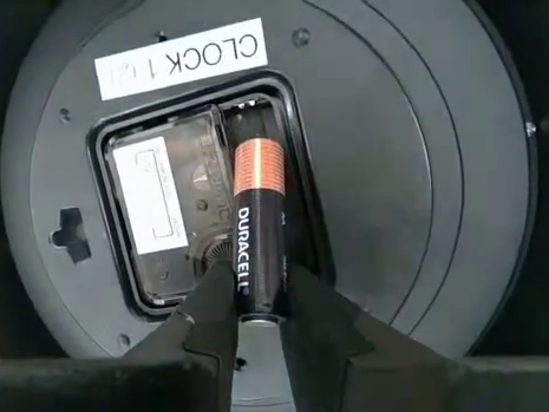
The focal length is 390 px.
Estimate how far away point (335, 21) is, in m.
0.11
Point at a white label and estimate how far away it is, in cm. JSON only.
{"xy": [211, 53], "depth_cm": 11.6}
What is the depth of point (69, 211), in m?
0.13
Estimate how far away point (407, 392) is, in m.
0.04
